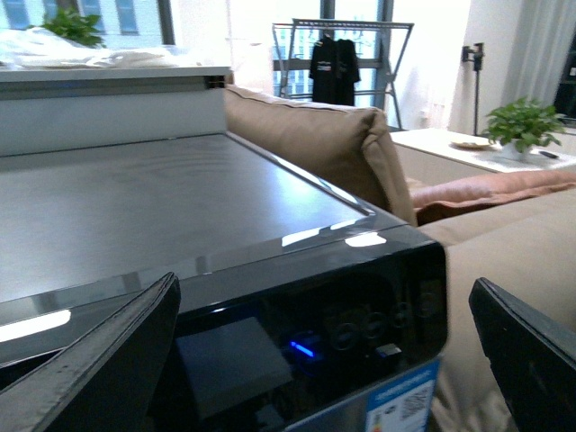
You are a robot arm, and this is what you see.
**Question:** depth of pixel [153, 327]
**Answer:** 84 mm

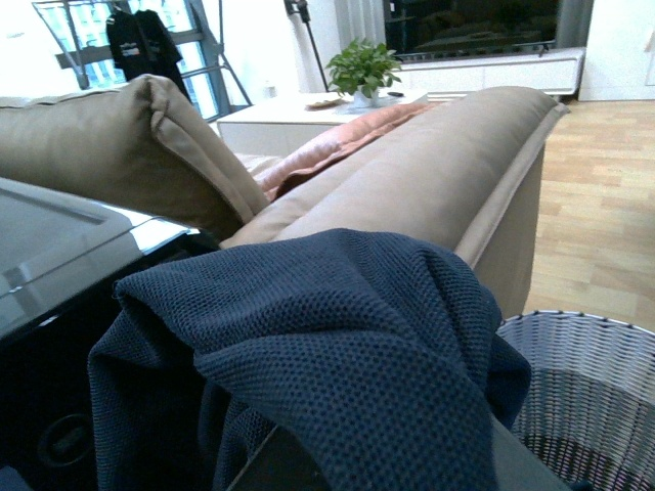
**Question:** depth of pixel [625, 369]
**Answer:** 645 mm

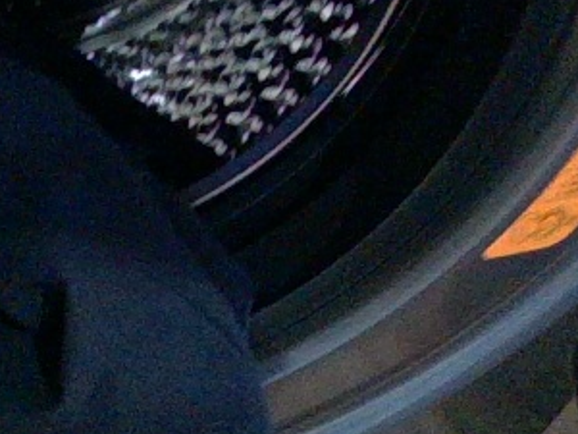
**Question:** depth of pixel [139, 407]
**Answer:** 268 mm

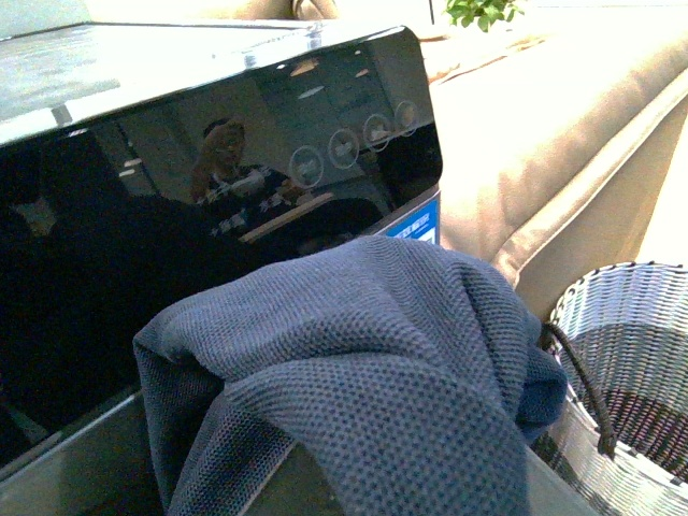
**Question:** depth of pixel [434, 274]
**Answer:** 79 mm

